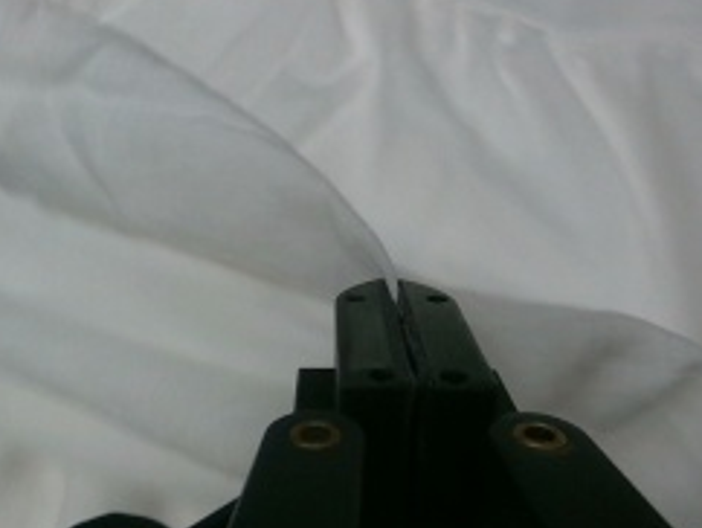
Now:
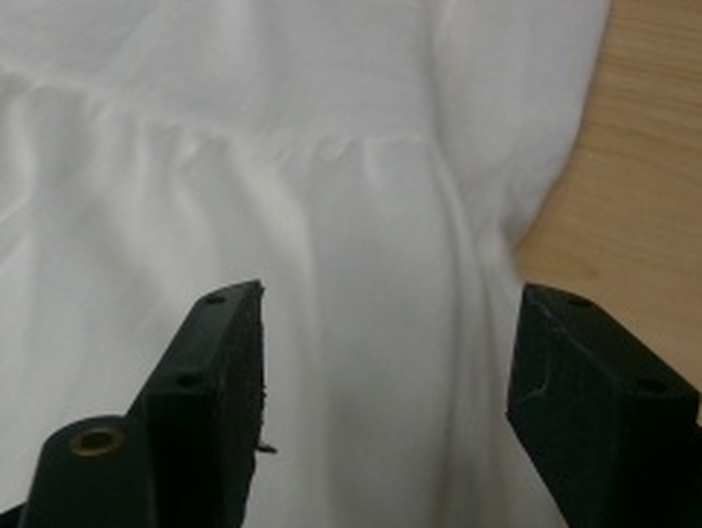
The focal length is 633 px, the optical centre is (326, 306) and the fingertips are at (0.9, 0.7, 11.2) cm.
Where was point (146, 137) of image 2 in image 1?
[464, 22]
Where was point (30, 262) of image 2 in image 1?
[369, 111]
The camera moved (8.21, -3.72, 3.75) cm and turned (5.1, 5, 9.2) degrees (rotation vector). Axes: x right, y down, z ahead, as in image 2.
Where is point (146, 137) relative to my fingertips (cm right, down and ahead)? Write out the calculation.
Same point in image 1: (464, 22)
Lens distortion: small
Without the rotation = (464, 22) rotated by (-5.1, -5, -9.2) degrees = (363, 77)
Parallax in x = 363 - 146 = 217 px
Pixels from centre = 363 - 326 = 37 px
Depth = (focal length * move right - pixels from centre * move ahead) / parallax = (633 * 8.21 - 37 * 3.75) / 217 = (5196.93 - 138.75) / 217 = 5058.18 / 217 = 23.3 cm
Right of the camera = (x - centre x) * depth / focal length = (146 - 326) * 23.3 / 633 = -6.6 cm
Down from the camera = (y - centre y) * depth / focal length = (137 - 306) * 23.3 / 633 = -6.2 cm
Offset = (right, down, depth) - fingertips = (-6.6, -6.2, 23.3) - (0.9, 0.7, 11.2) = (-7.5, -6.9, 12.1) cm
Between the fingers? no
